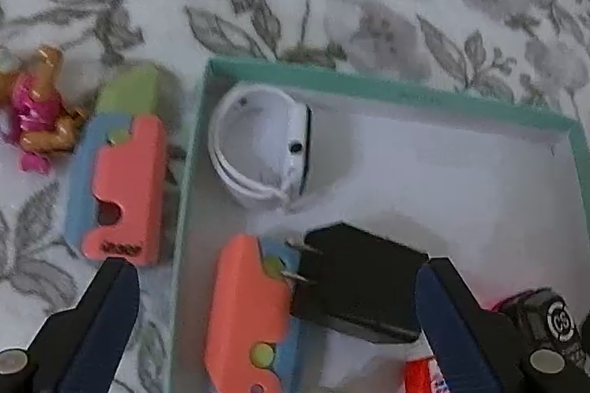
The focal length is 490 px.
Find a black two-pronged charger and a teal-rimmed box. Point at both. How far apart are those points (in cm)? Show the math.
Black two-pronged charger: at (360, 281), depth ≈ 18.4 cm
Teal-rimmed box: at (589, 186), depth ≈ 24.8 cm
Difference in the image plane ≈ 15.9 cm
Depth difference = 24.8 − 18.4 = 6.4 cm
Total distance = √(difference in the image plane² + depth difference²) = √(15.9² + 6.4²) = 17.1 cm
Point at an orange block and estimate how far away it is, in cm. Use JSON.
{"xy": [249, 328], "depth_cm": 18.4}
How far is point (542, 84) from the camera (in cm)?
31.5
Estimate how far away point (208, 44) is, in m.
0.27
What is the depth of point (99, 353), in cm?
7.8
